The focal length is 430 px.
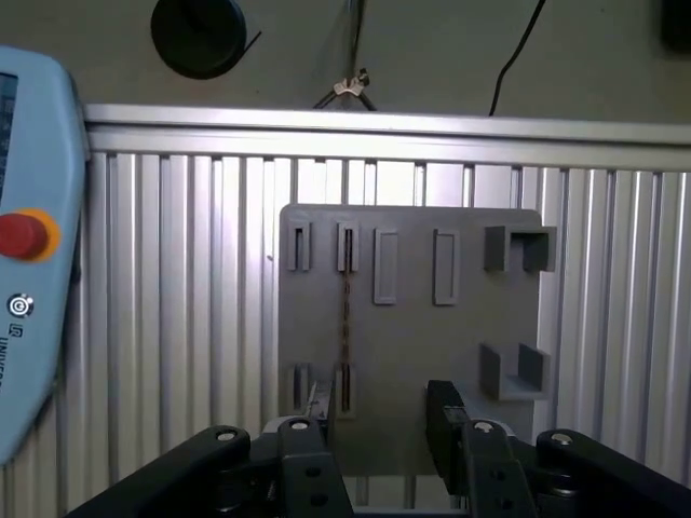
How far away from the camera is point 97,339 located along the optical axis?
329mm

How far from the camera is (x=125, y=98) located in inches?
43.63

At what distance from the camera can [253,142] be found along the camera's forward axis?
32.8 cm

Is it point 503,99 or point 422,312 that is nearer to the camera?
point 422,312

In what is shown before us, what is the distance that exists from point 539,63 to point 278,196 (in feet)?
3.619

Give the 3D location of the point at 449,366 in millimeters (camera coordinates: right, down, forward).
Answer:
(82, 82, 339)

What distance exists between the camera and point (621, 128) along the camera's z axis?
345 mm

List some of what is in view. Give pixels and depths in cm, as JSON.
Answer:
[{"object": "memory stick", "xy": [347, 313], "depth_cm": 32.9}]

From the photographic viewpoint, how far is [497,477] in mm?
88

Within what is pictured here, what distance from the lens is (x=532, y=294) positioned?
342mm

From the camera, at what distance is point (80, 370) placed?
0.330 metres

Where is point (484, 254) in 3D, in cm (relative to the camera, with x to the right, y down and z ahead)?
(10.9, -0.7, 33.6)

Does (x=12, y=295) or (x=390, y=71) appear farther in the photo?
(x=390, y=71)

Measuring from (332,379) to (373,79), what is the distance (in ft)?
3.198

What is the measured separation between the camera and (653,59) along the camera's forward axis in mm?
1158

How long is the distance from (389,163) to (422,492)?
0.271m

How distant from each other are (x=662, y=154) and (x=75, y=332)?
19.44 inches
